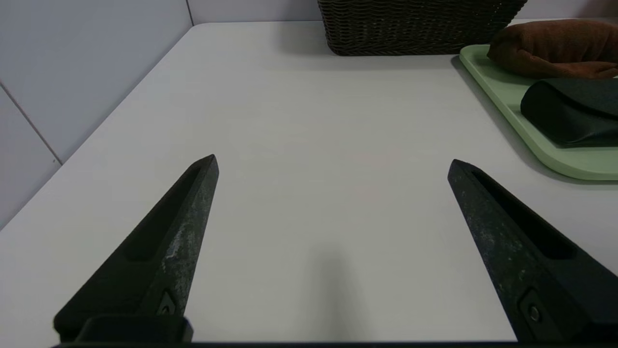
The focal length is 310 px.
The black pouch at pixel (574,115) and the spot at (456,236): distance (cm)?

17.6

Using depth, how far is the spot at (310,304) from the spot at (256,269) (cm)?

4.3

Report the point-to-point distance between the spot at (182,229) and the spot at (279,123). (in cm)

25.3

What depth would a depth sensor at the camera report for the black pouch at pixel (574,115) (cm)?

27.6

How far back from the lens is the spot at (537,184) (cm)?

25.1

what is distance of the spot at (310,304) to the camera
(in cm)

18.5

